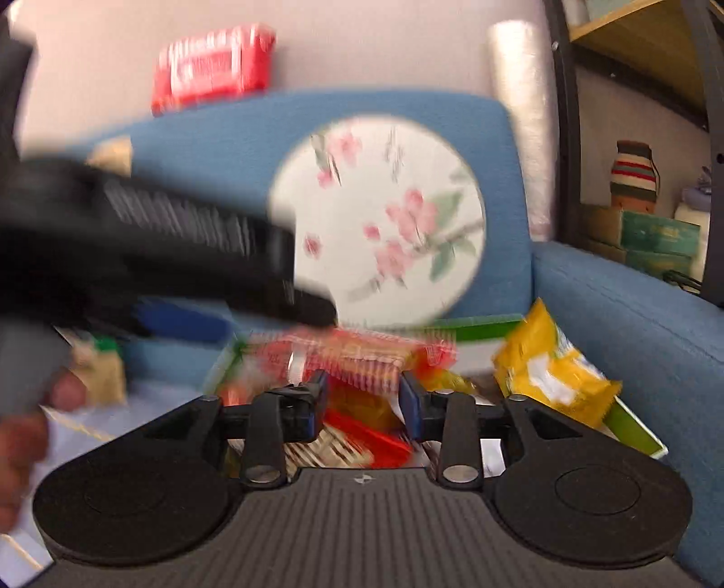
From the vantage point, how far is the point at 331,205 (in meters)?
0.293

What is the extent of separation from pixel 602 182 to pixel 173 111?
23.53 inches

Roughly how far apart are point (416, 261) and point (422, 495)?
0.259 m

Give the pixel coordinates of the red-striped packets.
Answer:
(362, 358)

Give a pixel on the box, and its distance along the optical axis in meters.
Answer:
[634, 430], 0.144 meters

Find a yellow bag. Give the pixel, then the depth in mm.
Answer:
(552, 371), 199 mm

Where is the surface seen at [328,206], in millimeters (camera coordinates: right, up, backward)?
(-33, 80, -293)

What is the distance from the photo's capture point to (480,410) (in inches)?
3.41

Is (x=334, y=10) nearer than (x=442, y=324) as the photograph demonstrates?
No

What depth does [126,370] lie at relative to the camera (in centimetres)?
31.4

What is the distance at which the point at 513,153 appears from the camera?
32.7cm

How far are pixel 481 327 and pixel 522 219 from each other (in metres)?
0.123

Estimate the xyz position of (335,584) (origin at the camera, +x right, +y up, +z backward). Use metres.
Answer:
(-0.004, -0.038, -0.033)

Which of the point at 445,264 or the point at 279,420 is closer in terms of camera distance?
the point at 279,420

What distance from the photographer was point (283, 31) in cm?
35.2

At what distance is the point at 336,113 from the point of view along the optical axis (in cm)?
32.2

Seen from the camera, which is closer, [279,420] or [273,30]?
[279,420]

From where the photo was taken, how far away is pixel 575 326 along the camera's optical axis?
9.91 inches

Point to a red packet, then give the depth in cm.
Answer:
(213, 64), 31.3 cm

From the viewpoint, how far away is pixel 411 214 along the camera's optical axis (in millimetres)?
292

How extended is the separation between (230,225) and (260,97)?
34.3 centimetres
